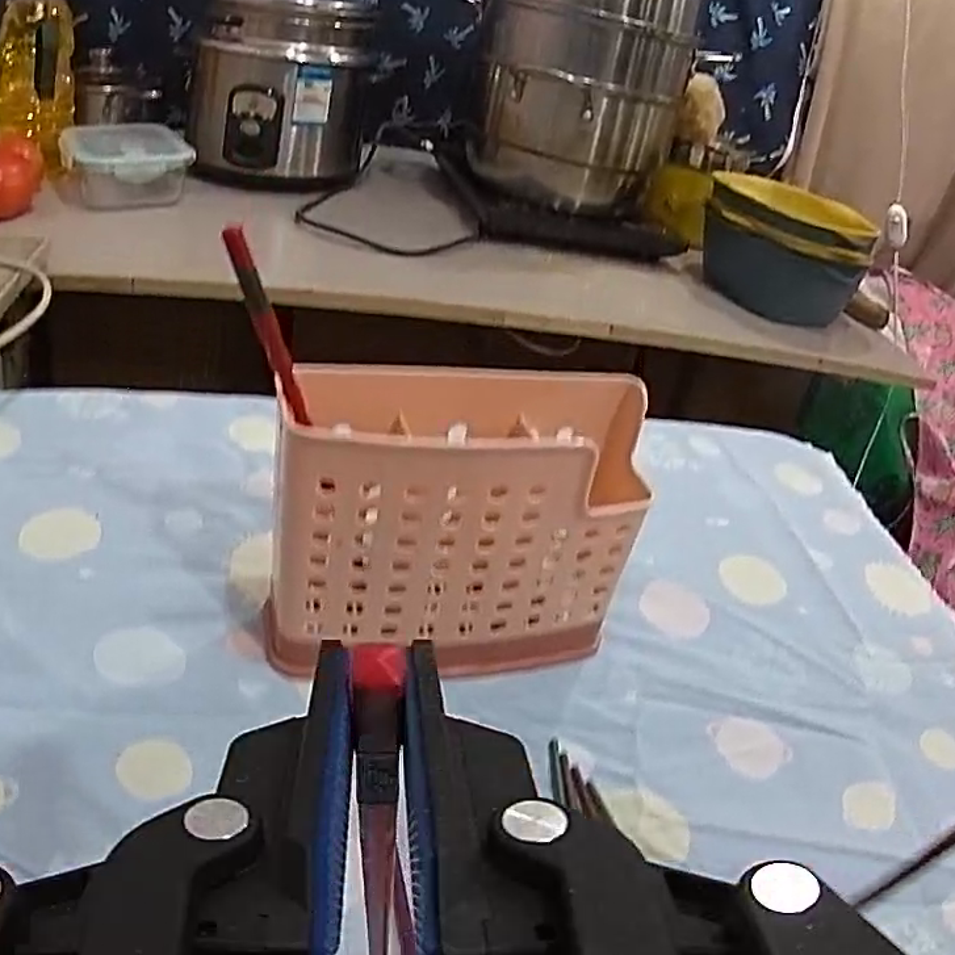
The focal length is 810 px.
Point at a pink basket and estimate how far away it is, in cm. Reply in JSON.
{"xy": [465, 509], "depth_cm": 35.7}
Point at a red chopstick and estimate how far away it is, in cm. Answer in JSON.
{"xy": [297, 402], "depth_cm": 35.3}
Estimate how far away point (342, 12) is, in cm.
91.5
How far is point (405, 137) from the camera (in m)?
1.291
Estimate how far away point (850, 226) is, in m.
0.901
